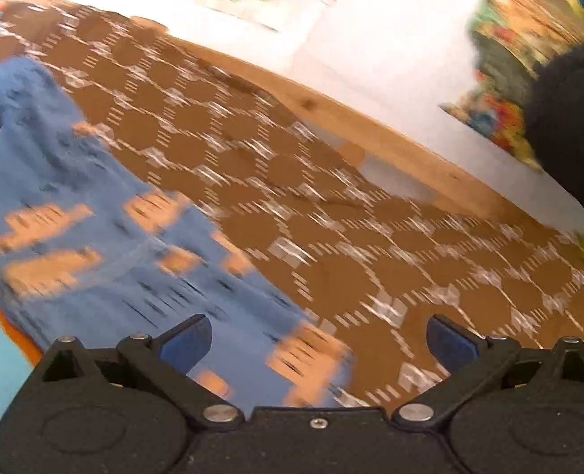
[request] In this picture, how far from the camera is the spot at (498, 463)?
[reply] 0.036 m
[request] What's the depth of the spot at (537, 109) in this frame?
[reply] 0.323 m
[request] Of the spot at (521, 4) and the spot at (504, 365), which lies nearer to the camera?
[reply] the spot at (504, 365)
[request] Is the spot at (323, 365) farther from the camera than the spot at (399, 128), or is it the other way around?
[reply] the spot at (399, 128)
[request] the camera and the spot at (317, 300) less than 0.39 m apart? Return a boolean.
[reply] true
